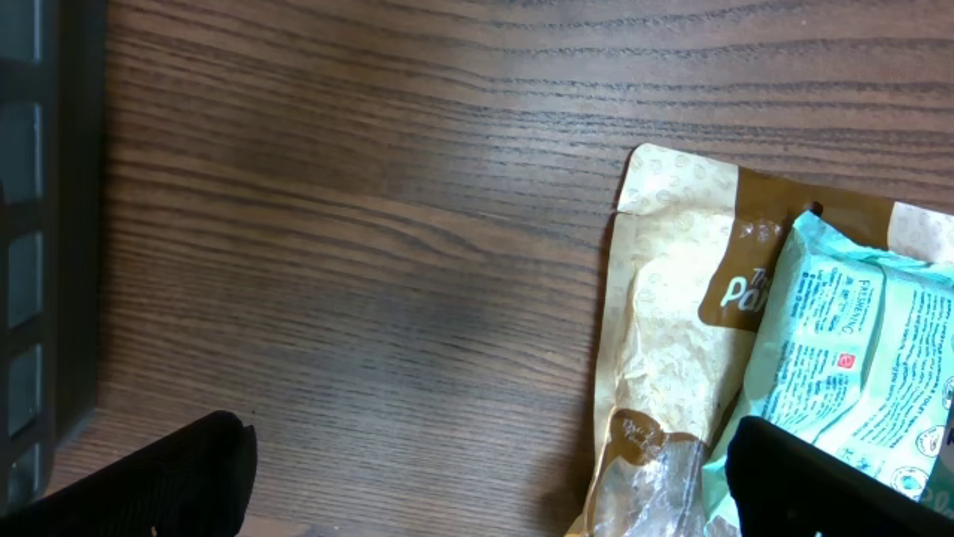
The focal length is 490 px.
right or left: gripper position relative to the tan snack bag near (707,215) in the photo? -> left
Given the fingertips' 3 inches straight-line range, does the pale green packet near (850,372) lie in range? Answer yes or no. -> no
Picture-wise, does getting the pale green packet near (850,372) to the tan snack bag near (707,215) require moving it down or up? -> up
